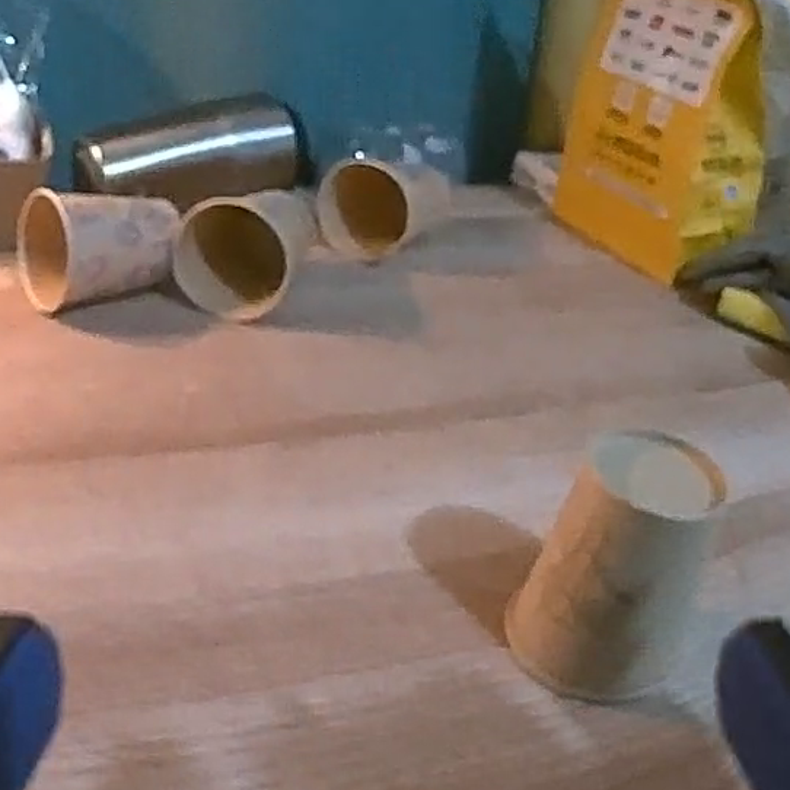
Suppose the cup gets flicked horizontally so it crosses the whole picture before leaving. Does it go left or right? left
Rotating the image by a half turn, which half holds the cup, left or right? left
